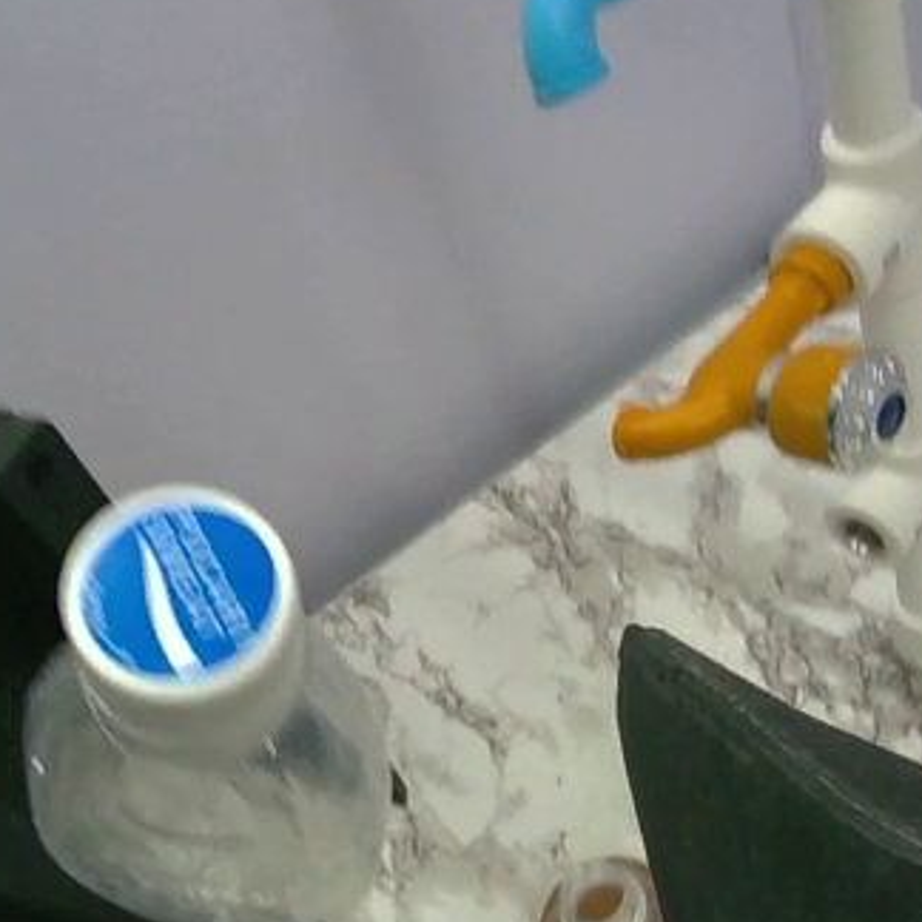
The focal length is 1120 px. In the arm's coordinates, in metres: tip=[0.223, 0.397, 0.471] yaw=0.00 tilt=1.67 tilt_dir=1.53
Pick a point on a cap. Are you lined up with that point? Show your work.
Cap: pixel (177, 581)
Where the gripper would land, going straight down: (292, 658)
Error right in the image ≈ -0.007 m
Error up in the image ≈ 0.000 m
Image right, in the arm's axes = (cos(yaw), sin(yaw)) = (cos(0.00), sin(0.00)) = (1.000, 0.000)
Image up, in the arm's axes = (-sin(yaw), cos(yaw)) = (0.000, 1.000)
Move = error right × image right + error up × image up = -0.007 × (1.000, 0.000) + 0.000 × (0.000, 1.000) = (-0.007, 0.000) m
Target = tip + move = (0.223, 0.397) + (-0.007, 0.000) = (0.216, 0.397) m
Length of the move = √((-0.007)² + 0.000²) = 0.007 m
Lined up (within 0.02 m)? 0.007 < 0.02, so yes
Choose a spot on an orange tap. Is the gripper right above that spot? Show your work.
Orange tap: pixel (812, 283)
Where the gripper would land, going straight down: (292, 658)
Error right in the image ≈ 0.125 m
Error up in the image ≈ 0.235 m
Image right, in the arm's axes = (cos(yaw), sin(yaw)) = (cos(0.00), sin(0.00)) = (1.000, 0.000)
Image up, in the arm's axes = (-sin(yaw), cos(yaw)) = (0.000, 1.000)
Move = error right × image right + error up × image up = 0.125 × (1.000, 0.000) + 0.235 × (0.000, 1.000) = (0.125, 0.235) m
Target = tip + move = (0.223, 0.397) + (0.125, 0.235) = (0.348, 0.632) m
Length of the move = √(0.125² + 0.235²) = 0.266 m
Lined up (within 0.02 m)? 0.266 ≥ 0.02, so no
